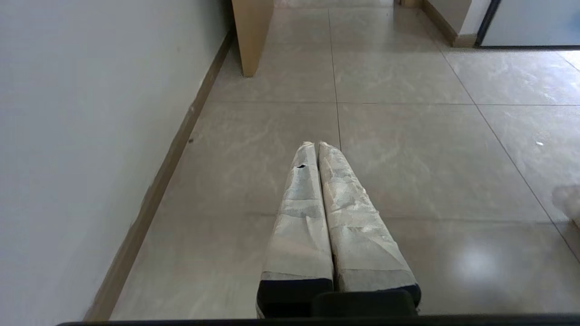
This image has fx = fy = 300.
Is the spot at pixel (295, 89) or the spot at pixel (157, 215) the nearer one? Reply in plain English.
=> Closer: the spot at pixel (157, 215)
Depth of the spot at pixel (525, 195) minus depth of the spot at pixel (24, 65)? (in centimeters) Reply in plain English.
=> I'd say 44.6 centimetres.
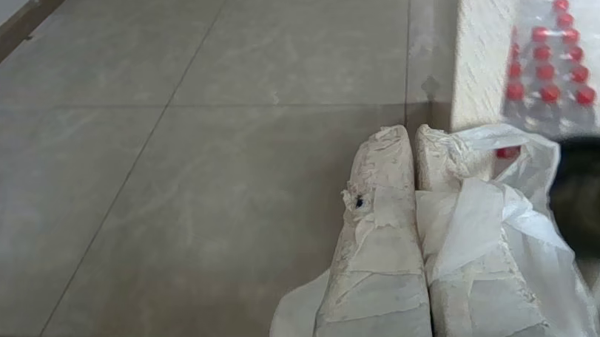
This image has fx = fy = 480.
Is the spot at pixel (245, 100) or the spot at pixel (324, 256) the nearer one? Reply in plain English.
=> Closer: the spot at pixel (324, 256)
Depth of the spot at pixel (420, 31) minus depth of the spot at pixel (332, 168)? (in centimeters) Reply in plain English.
=> I'd say 31.3 centimetres.
